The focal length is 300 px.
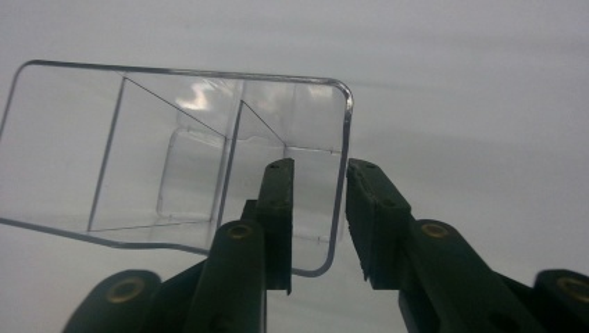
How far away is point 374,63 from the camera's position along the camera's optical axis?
191mm

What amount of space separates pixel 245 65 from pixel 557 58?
188mm

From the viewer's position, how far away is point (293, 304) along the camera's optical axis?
18.1cm

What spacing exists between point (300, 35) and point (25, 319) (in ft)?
0.93

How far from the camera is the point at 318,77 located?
0.648 feet

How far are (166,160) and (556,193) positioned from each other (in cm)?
23.7

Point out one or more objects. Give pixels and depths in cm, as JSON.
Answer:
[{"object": "organizer", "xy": [172, 158], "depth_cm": 21.1}]

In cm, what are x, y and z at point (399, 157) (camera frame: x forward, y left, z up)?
(18.0, -6.3, 0.5)

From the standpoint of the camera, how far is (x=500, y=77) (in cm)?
17.5

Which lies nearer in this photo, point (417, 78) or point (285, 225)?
point (285, 225)

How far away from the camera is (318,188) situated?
0.615ft

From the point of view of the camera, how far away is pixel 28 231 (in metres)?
0.23

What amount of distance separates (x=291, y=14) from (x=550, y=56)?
159mm

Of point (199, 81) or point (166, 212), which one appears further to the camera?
point (166, 212)

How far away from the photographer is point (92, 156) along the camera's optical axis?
0.23 m

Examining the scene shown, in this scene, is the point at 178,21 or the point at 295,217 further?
the point at 178,21

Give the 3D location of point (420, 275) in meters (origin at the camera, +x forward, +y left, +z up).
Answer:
(0.061, -0.026, -0.022)

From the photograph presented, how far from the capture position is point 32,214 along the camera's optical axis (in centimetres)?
23.0
